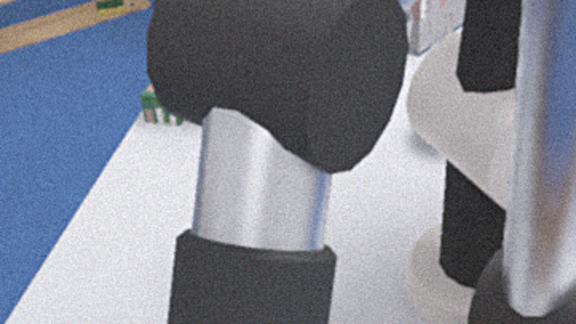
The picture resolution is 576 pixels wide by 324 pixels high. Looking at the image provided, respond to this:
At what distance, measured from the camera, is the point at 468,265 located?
71.7 cm

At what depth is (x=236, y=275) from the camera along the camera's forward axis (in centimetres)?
30.2

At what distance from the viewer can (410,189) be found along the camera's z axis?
91.0cm

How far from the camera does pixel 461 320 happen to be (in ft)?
2.346

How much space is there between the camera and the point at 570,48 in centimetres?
43.2

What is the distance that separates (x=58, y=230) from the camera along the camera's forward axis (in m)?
1.950

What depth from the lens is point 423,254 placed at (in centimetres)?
77.1

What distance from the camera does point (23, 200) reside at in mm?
2055
